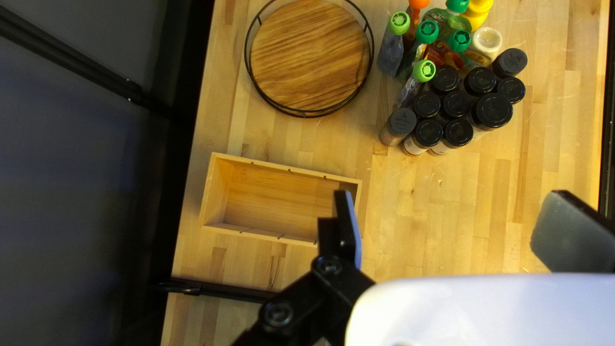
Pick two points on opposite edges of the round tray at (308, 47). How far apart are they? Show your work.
Real size: about 24.6 cm
Edges: (244, 58), (373, 58)
Apparent size = 373 - 244 = 129 px
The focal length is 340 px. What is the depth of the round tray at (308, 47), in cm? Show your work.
Distance = focal length * real size / apparent size = 340 * 24.6 / 129 = 64.8 cm
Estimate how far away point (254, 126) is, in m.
0.663
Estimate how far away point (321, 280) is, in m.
0.101
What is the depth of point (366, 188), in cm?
63.5
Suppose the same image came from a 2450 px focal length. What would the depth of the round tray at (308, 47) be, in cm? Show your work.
Distance = focal length * real size / apparent size = 2450 * 24.6 / 129 = 467.2 cm
